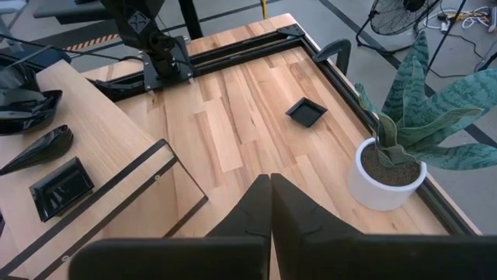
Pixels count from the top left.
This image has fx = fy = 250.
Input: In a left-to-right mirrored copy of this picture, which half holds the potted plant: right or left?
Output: Left.
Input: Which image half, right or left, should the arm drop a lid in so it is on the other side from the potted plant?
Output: Left.
